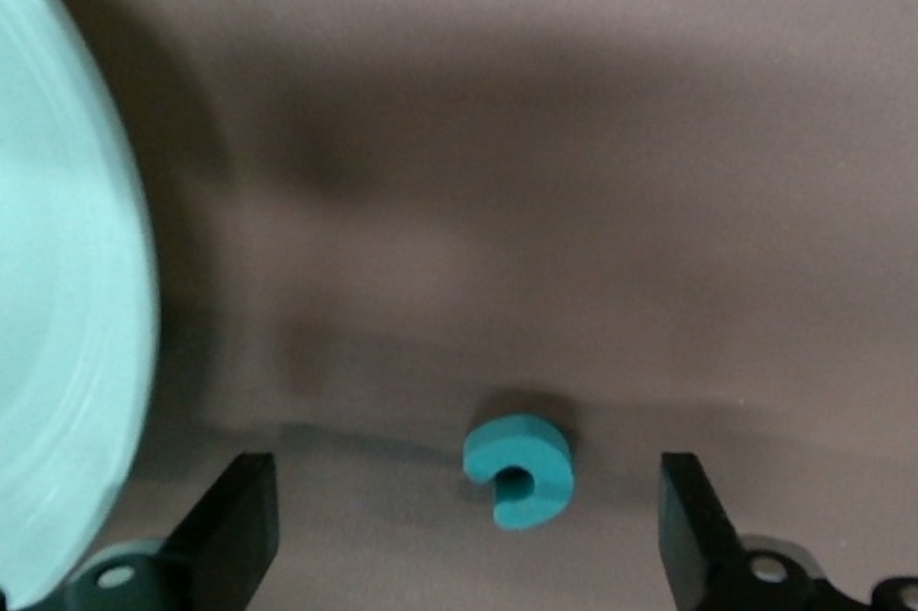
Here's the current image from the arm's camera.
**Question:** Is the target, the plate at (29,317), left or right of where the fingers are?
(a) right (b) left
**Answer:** (b) left

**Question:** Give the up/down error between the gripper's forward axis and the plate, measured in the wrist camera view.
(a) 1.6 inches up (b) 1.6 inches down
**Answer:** (a) 1.6 inches up

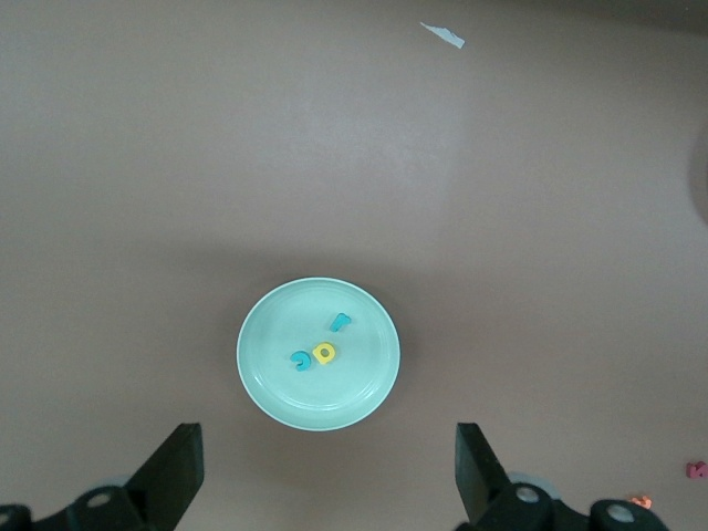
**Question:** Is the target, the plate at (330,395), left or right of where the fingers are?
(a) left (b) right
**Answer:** (a) left

